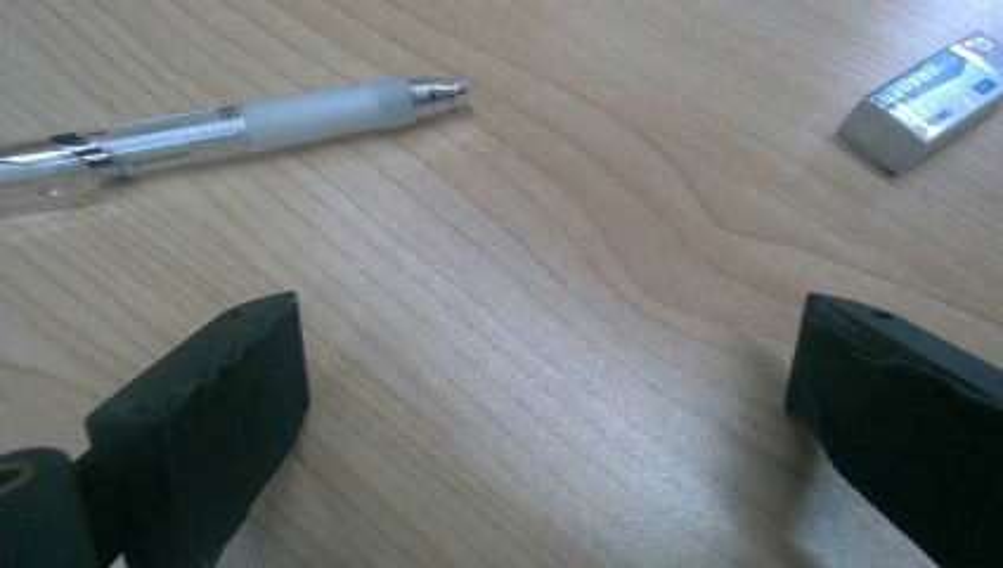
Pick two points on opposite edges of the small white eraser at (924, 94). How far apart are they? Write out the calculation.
Physical span ≈ 1.8 cm
Edge pixels: (909, 72), (952, 135)
Apparent span = √((952 − 909)² + (135 − 72)²) = 76 px
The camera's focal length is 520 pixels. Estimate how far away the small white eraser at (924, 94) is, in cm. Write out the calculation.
Depth = focal length × physical span ÷ apparent span = 520 × 1.8 ÷ 76 = 12.3 cm
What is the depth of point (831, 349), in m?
0.075
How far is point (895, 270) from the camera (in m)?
0.110
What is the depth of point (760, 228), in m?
0.115
